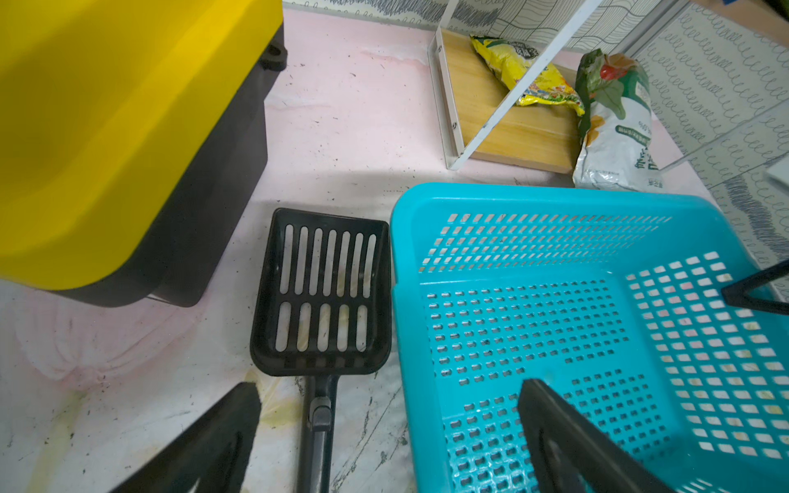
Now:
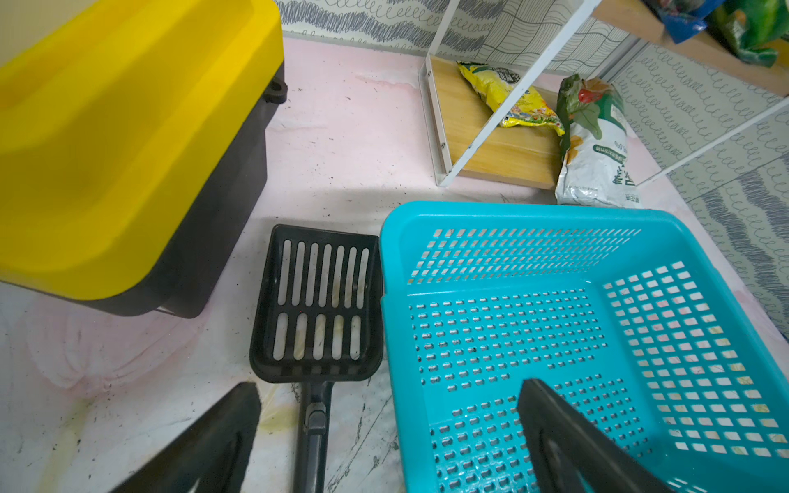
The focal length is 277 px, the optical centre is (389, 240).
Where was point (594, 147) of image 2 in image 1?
[617, 128]
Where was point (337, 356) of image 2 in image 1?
[342, 348]
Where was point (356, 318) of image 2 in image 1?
[363, 308]
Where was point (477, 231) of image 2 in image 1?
[495, 216]
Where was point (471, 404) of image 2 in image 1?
[484, 398]
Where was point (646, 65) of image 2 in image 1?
[670, 41]
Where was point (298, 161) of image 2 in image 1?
[300, 141]
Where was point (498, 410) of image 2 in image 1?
[512, 405]
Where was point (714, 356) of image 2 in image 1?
[748, 354]
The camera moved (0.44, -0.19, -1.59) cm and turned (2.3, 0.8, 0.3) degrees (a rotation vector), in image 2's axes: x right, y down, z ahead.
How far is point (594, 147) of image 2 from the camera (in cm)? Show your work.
Same point in image 1: (617, 128)
Lens distortion: small
Without the rotation = (617, 128) rotated by (-2.3, -0.8, -0.3) degrees = (607, 141)
Shift in x = 607 − 594 = 13 px
Pixels from centre = 607 − 389 = 218 px
Depth = (focal length × move right − pixels from centre × move ahead) ÷ shift = (277 × 0.44 − 218 × (-1.59)) ÷ 13 = (121.88 − (-346.62)) ÷ 13 = 468.5 ÷ 13 = 36.0 cm
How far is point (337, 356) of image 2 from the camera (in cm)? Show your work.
Same point in image 1: (342, 348)
Lens distortion: small
Without the rotation = (342, 348) rotated by (-2.3, -0.8, -0.3) degrees = (338, 362)
Shift in y = 362 − 356 = 6 px, too small to triangulate
Depth ≈ 23.7 cm
